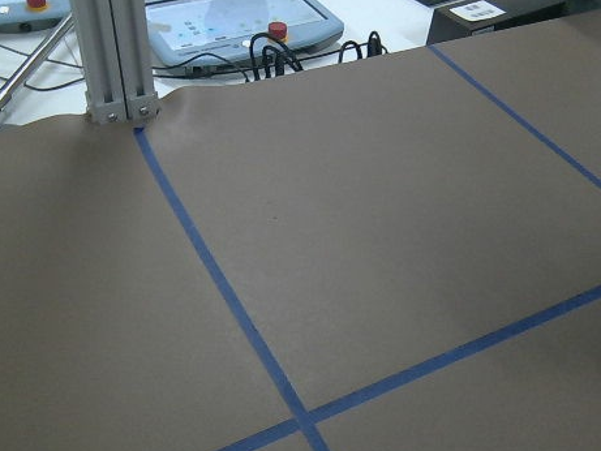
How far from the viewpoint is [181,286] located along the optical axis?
18.66 inches

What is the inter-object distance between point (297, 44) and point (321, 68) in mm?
219

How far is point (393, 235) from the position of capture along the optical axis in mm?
538

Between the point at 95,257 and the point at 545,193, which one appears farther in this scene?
the point at 545,193

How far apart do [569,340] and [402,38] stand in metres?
0.69

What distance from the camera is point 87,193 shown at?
1.773 feet

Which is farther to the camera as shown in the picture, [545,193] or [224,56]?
[224,56]

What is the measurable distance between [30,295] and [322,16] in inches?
28.17

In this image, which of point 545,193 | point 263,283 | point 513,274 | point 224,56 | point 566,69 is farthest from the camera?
point 224,56

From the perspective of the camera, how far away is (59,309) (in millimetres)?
448

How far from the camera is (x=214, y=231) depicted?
0.52 m

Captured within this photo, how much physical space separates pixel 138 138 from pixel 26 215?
139 mm

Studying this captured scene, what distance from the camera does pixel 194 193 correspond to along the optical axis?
553mm

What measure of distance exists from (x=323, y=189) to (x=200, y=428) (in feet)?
0.86

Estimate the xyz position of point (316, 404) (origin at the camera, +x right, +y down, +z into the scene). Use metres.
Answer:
(0.011, 0.123, 0.410)

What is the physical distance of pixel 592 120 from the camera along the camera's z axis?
70.0cm

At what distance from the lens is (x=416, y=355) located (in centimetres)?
44.7

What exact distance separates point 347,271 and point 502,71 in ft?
1.33

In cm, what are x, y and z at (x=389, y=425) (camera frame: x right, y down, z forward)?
(6.0, 13.5, 40.4)

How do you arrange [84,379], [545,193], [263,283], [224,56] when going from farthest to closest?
1. [224,56]
2. [545,193]
3. [263,283]
4. [84,379]

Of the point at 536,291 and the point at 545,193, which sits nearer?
the point at 536,291

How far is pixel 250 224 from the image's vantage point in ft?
1.74

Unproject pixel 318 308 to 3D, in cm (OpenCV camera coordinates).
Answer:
(1.4, 6.5, 47.1)
